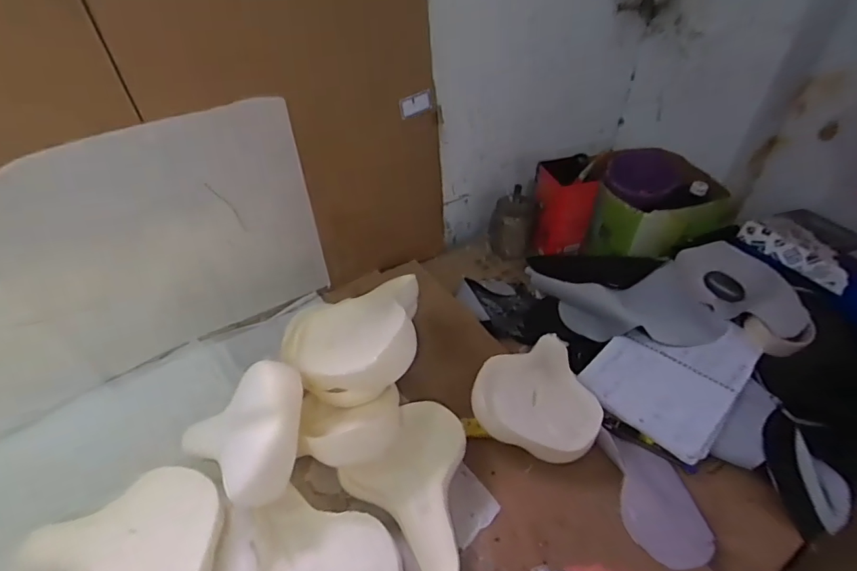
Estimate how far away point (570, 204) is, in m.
1.037
